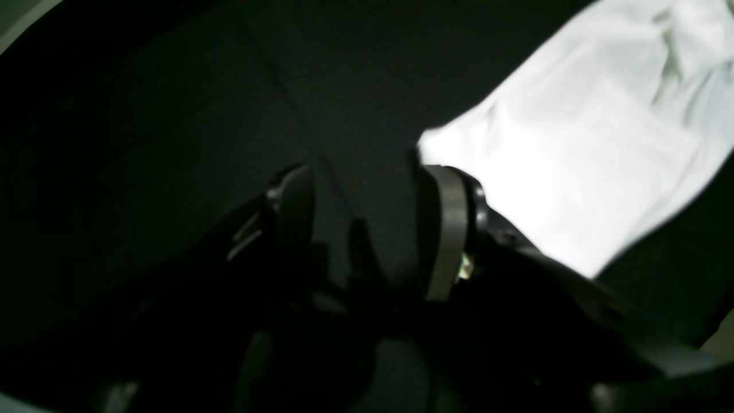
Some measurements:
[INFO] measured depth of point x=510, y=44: 317 mm.
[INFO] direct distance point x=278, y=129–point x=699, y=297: 392 mm.
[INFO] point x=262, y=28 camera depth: 361 mm.
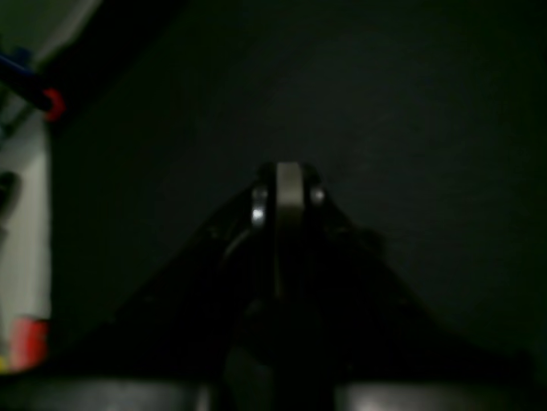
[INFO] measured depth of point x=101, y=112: 380 mm.
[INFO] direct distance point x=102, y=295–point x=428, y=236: 278 mm.
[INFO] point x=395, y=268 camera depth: 158 mm.
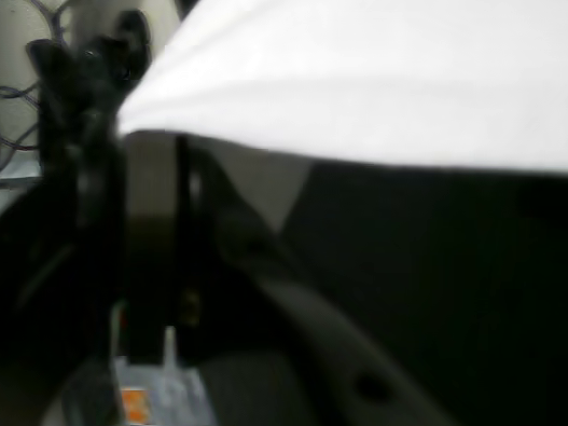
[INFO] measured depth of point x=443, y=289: 281 mm.
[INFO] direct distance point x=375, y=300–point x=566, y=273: 104 mm.
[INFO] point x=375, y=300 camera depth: 320 mm.
